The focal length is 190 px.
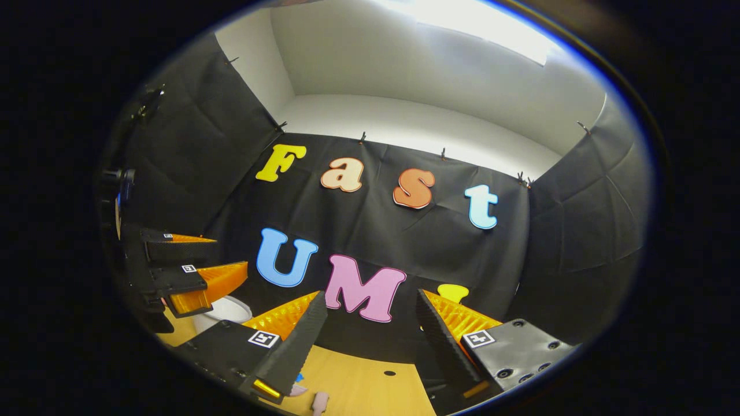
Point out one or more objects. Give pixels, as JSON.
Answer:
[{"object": "white bin", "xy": [228, 309]}, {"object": "desktop", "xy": [358, 387]}, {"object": "blue scrap", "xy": [298, 379]}]

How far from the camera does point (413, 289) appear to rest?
2.928 ft
